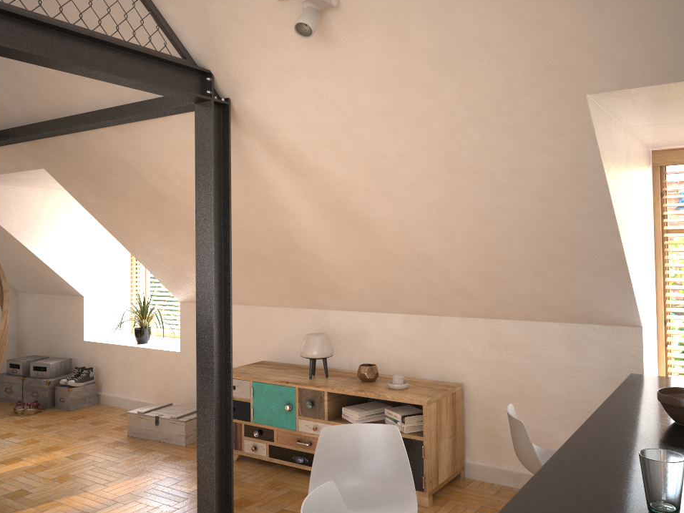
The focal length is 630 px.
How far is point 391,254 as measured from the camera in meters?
4.05

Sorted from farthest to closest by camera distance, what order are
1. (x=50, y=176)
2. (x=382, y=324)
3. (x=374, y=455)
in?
1. (x=50, y=176)
2. (x=382, y=324)
3. (x=374, y=455)

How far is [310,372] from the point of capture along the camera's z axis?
179 inches

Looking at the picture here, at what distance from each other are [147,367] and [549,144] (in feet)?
15.1

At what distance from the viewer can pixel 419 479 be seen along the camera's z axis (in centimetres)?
392

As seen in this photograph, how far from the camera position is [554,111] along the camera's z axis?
8.96ft

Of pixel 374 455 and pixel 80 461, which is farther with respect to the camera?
pixel 80 461

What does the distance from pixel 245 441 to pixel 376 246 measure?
1.81 m

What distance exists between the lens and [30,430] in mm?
5598

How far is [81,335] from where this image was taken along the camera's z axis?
671cm

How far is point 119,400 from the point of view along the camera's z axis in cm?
636

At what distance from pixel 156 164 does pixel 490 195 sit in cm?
220

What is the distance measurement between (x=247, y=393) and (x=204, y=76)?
2374 millimetres

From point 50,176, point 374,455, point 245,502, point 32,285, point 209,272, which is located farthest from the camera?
point 32,285

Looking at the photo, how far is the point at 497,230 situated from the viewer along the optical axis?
11.5 ft

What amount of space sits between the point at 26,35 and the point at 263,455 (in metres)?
3.20

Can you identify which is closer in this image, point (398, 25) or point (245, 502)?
point (398, 25)

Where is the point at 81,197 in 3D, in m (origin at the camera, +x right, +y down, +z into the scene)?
(-2.04, -0.46, 4.91)

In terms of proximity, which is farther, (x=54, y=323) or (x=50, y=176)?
(x=54, y=323)

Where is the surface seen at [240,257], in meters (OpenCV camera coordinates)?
(-0.77, 0.01, 4.80)

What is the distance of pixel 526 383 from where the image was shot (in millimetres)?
4143

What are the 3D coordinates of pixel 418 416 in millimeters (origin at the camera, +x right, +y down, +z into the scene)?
(475, 999, 4014)

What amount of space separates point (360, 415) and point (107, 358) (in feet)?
11.1
